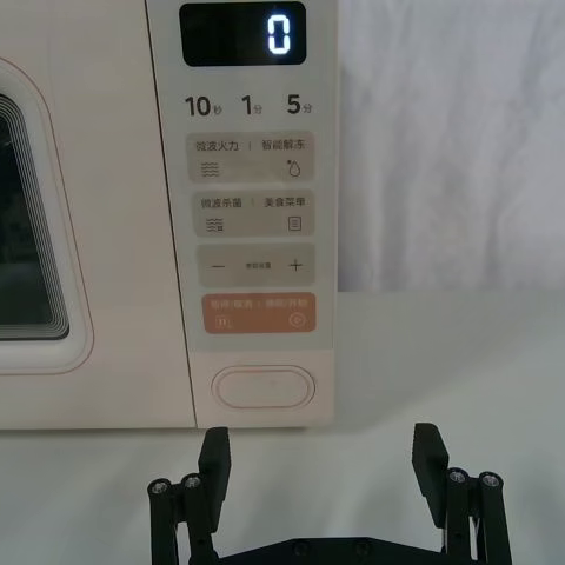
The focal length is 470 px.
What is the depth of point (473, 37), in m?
0.469
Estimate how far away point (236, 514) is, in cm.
23.3
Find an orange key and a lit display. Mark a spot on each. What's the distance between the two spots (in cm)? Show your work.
Orange key: at (259, 313), depth ≈ 24.4 cm
Lit display: at (244, 33), depth ≈ 19.4 cm
Difference in the image plane ≈ 12.1 cm
Depth difference = 24.4 - 19.4 = 5.0 cm
Straight-line distance = √(difference in the image plane² + depth difference²) = √(12.1² + 5.0²) = 13.1 cm
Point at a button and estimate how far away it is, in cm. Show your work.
Pixel: (266, 386)
Opposite edges: (212, 387), (313, 387)
Apparent size = 313 - 212 = 101 px
Physical size ≈ 5.7 cm
Distance from the camera = focal length × physical size / apparent size = 470 × 5.7 / 101 = 26.5 cm
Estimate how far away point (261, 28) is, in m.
0.194
